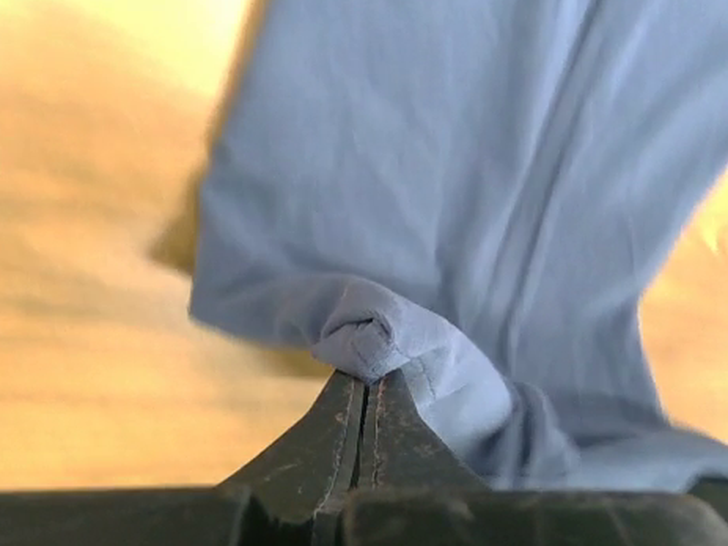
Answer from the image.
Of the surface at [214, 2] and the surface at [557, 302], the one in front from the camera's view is the surface at [214, 2].
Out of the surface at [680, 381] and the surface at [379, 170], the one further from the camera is the surface at [680, 381].
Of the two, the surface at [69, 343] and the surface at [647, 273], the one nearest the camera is the surface at [69, 343].
